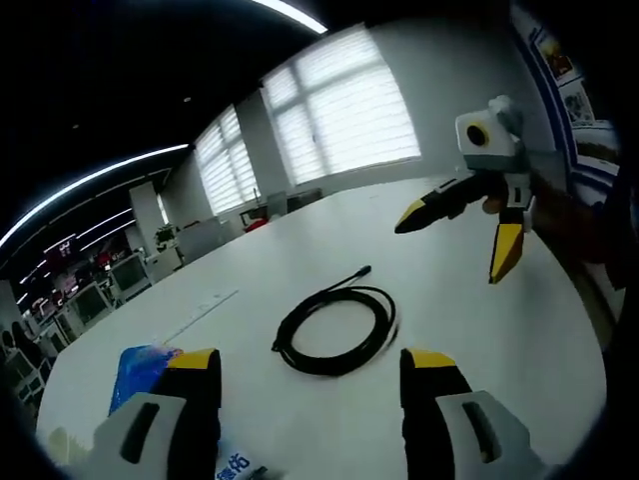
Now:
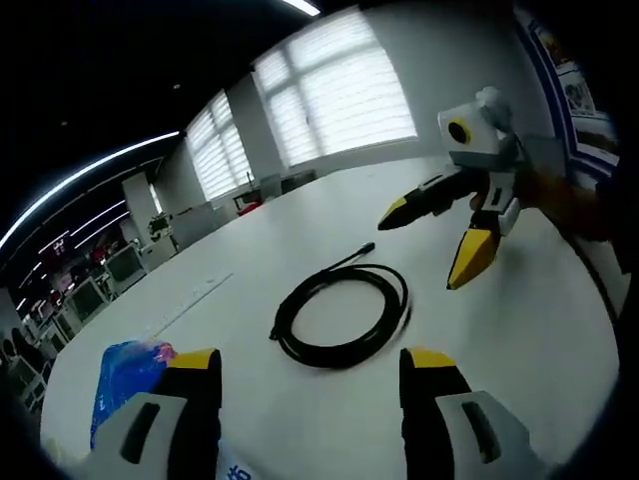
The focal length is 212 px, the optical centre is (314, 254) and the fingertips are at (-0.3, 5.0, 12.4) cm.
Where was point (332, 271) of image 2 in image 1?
[331, 292]
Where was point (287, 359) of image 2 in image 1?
[288, 368]
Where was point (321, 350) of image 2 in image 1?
[319, 361]
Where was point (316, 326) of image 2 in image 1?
[314, 340]
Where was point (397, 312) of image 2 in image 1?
[386, 327]
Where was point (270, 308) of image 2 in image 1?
[272, 324]
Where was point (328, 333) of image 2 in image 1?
[325, 345]
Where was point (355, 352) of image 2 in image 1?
[348, 362]
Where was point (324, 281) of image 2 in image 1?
[323, 301]
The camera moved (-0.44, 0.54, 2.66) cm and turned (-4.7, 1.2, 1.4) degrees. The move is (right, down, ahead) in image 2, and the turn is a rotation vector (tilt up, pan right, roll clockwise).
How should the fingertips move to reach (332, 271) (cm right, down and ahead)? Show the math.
Match in image 1: (331, 292)
Lens distortion: small
With the camera's turn undone = (331, 292) rotated by (4.7, -1.2, -1.4) degrees = (327, 274)
Disparity in x = 327 - 332 = -5 px, too small to triangulate
Depth by eye ≈ 25.8 cm
Right of the camera = (x - centre x) * depth / focal length = (332 - 314) * 25.8 / 212 = 2.2 cm
Down from the camera = (y - centre y) * depth / focal length = (271 - 254) * 25.8 / 212 = 2.1 cm
Offset = (right, down, depth) - fingertips = (2.2, 2.1, 25.8) - (-0.3, 5.0, 12.4) = (2.5, -2.9, 13.4) cm
Is that point where the fingertips would close? no
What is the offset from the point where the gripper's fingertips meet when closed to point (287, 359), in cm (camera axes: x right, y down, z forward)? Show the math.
Match in image 1: (288, 368)
Lens distortion: too large to triangulate
Depth by eye ≈ 17.0 cm
Right of the camera ≈ -2.4 cm
Down from the camera ≈ 9.3 cm
Offset = (right, down, depth) - fingertips = (-2.4, 9.3, 17.0) - (-0.3, 5.0, 12.4) = (-2.1, 4.3, 4.6) cm
Is that point where the fingertips would close? no
